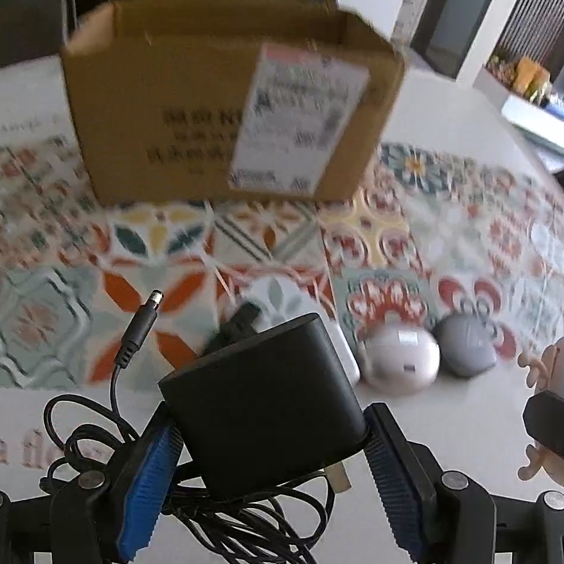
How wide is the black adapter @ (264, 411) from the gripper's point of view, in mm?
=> Measured across, the black adapter @ (264, 411) comes to 51mm.
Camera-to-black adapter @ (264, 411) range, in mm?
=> The camera sees the black adapter @ (264, 411) at a depth of 101mm.
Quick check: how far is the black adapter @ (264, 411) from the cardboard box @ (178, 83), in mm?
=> The actual distance between the black adapter @ (264, 411) and the cardboard box @ (178, 83) is close to 212mm.
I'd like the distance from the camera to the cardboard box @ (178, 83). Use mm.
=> The cardboard box @ (178, 83) appears at a camera distance of 198mm.
